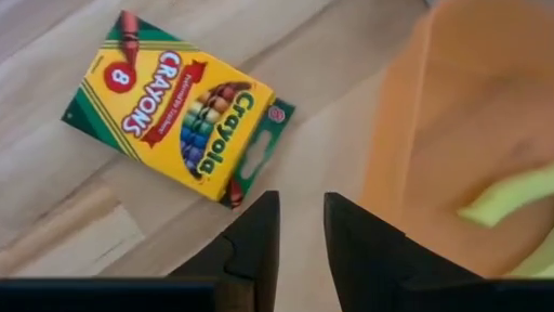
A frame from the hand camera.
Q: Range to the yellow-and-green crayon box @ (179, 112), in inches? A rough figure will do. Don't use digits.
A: Eight inches
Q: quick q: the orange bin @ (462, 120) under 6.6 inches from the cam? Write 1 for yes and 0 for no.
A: 0
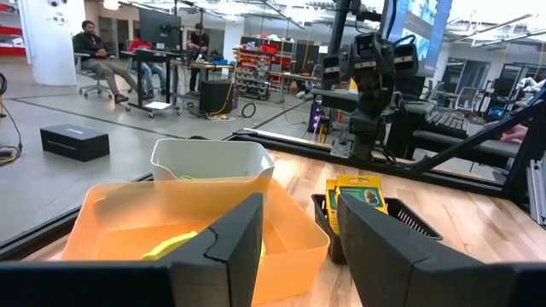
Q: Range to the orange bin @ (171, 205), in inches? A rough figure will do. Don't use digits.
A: Fifteen inches
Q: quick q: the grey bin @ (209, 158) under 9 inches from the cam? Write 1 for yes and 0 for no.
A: 0
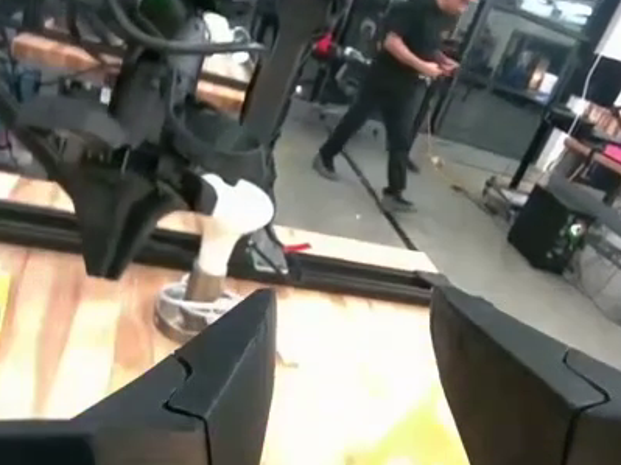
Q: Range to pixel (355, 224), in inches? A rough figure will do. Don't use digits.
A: One hundred twenty-six inches
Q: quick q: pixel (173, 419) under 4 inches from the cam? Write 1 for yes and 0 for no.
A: 1
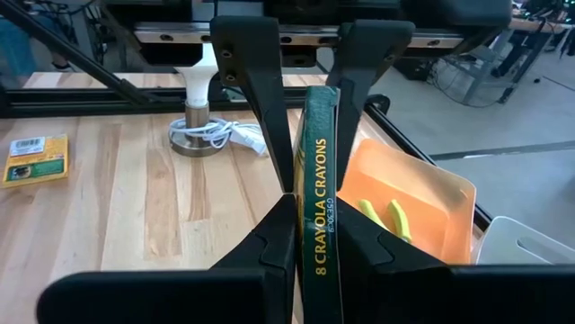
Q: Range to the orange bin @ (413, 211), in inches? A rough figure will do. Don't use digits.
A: Nineteen inches
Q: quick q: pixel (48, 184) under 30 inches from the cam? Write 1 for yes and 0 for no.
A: 1
